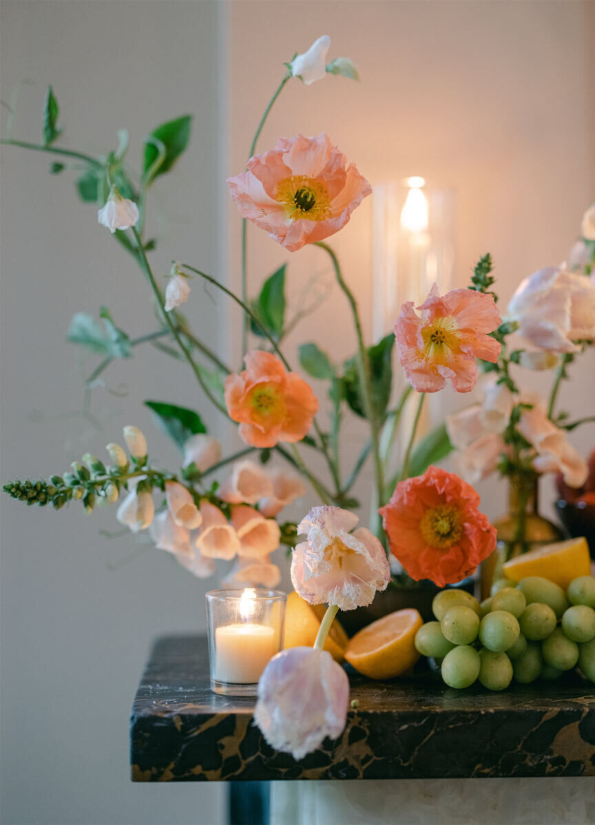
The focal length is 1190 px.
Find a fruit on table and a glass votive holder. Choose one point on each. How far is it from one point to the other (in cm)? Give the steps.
Fruit on table: pixel (552, 563), depth ≈ 86.9 cm
Glass votive holder: pixel (242, 637), depth ≈ 79.8 cm
Offset in the image plane ≈ 22.6 cm
Depth offset = 86.9 − 79.8 = 7.1 cm
Straight-line distance = √(offset in the image plane² + depth offset²) = √(22.6² + 7.1²) = 23.7 cm
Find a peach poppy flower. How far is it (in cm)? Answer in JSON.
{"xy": [299, 190], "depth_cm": 73.9}
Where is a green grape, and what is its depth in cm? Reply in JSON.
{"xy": [452, 601], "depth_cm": 82.4}
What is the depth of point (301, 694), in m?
0.67
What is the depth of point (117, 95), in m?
1.20
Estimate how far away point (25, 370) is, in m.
1.18
